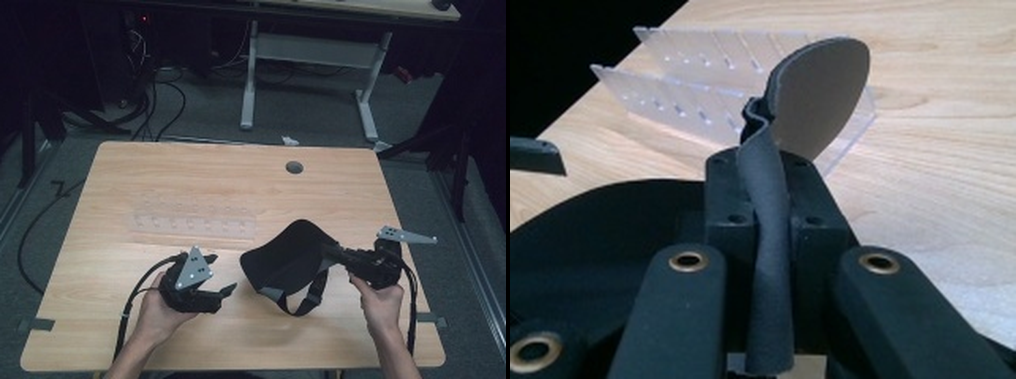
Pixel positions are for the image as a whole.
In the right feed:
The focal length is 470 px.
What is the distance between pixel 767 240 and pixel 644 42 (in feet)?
1.56

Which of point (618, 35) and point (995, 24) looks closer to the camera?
point (995, 24)

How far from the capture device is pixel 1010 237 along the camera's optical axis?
0.23 meters

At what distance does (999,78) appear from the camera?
0.31 m

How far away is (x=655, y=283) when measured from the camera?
0.07 meters

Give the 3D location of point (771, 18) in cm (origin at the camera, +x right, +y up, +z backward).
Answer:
(0.8, 19.0, -51.7)

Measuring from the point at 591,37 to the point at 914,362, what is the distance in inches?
47.94

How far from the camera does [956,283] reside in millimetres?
230

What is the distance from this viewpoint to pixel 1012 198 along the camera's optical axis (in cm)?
24.7

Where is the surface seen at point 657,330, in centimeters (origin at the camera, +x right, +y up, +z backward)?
(-1.4, -1.8, -5.9)

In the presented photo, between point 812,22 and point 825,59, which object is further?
point 812,22

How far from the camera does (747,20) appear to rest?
0.54m

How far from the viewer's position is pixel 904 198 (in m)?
0.28

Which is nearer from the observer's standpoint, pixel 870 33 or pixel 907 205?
pixel 907 205

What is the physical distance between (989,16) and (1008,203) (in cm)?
18.0

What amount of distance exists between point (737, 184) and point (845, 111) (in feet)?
0.27

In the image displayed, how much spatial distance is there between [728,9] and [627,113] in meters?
0.20

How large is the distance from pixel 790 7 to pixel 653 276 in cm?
49.6

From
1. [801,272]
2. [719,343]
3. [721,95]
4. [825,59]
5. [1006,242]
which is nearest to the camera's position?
[719,343]

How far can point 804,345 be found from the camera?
0.09 m

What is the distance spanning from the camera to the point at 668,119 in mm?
442

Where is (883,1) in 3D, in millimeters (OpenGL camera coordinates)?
(110, 174, -437)

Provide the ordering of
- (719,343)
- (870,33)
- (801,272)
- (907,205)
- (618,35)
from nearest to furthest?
1. (719,343)
2. (801,272)
3. (907,205)
4. (870,33)
5. (618,35)
